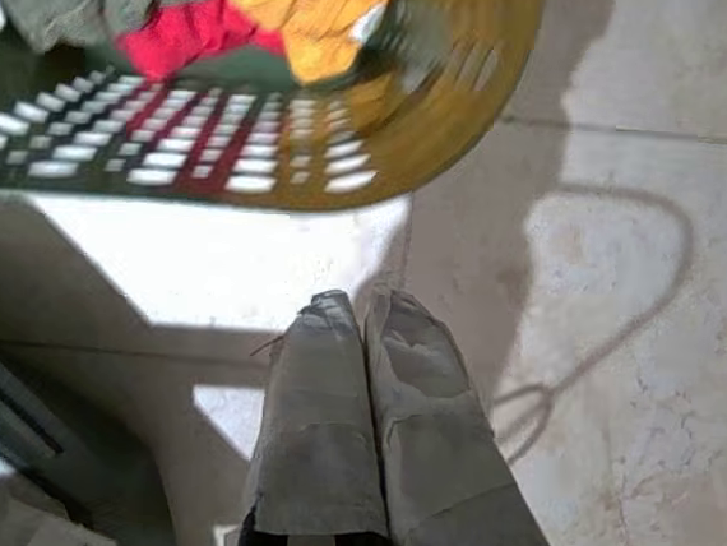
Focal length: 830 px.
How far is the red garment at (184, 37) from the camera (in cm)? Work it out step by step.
Real size ≈ 8.3 cm
Edge pixels: (123, 50), (253, 23)
Size in pixels = √((253 - 123)² + (50 - 23)²) = 133 px
Distance from the camera = focal length · real size / size in pixels = 830 · 8.3 / 133 = 51.8 cm
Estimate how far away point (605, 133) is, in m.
0.58
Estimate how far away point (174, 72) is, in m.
0.53
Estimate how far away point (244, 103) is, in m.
0.50
